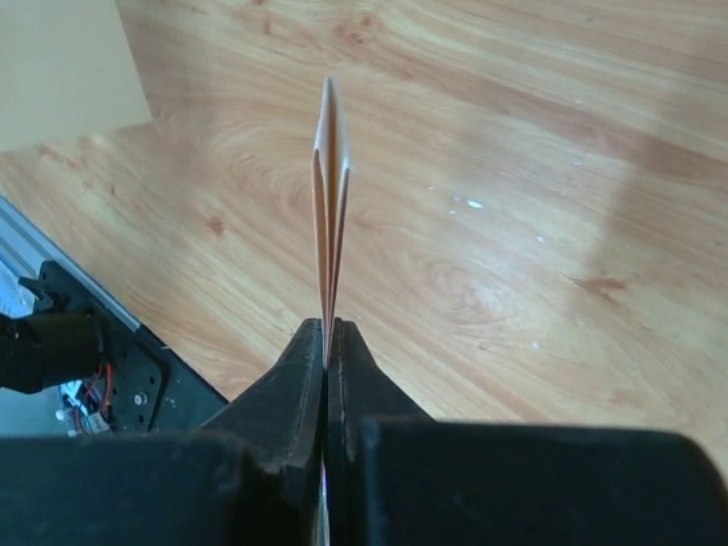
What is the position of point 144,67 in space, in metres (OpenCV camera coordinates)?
(-0.176, -0.165, 0.442)

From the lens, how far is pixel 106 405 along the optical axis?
0.500 meters

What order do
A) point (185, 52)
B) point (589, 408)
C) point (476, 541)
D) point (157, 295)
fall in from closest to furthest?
point (476, 541) → point (589, 408) → point (185, 52) → point (157, 295)

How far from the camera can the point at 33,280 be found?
1.724 ft

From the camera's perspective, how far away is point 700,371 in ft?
0.848

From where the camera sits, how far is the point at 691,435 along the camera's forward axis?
0.864ft

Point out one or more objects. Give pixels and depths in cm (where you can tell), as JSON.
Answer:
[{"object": "black rail", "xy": [180, 389], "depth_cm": 45.2}, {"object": "letter", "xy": [330, 202]}]

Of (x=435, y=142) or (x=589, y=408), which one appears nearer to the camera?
(x=589, y=408)

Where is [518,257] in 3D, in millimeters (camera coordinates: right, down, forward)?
(78, -8, 297)

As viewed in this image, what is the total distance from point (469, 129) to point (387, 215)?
68 mm

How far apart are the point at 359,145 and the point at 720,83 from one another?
0.179 meters

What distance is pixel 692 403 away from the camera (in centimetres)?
26.2

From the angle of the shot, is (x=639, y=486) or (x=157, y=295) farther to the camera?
(x=157, y=295)

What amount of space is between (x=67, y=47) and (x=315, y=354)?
0.321 meters

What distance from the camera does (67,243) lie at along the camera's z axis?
1.736 feet

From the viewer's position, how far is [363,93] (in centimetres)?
33.5

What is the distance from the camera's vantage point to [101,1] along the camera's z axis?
1.116 ft

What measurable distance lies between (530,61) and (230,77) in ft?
0.685
